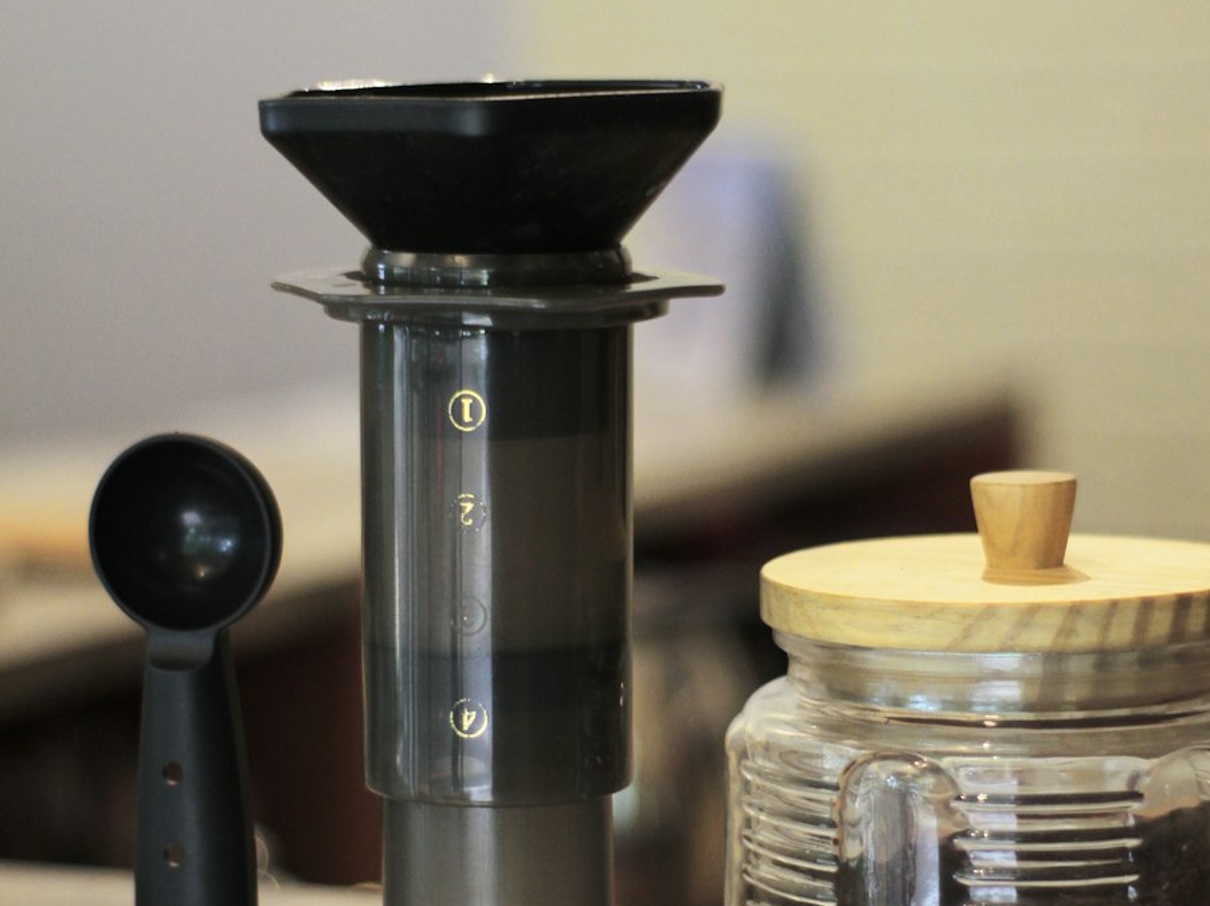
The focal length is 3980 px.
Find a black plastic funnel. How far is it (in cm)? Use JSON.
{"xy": [493, 160], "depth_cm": 88.7}
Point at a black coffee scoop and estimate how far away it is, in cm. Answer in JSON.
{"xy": [194, 804], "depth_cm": 95.1}
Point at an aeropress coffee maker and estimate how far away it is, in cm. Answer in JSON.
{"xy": [493, 612], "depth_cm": 91.4}
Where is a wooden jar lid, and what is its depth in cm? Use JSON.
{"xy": [1022, 583], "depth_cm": 90.5}
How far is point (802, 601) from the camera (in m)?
0.906
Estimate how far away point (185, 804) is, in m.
0.951
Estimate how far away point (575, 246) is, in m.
0.919
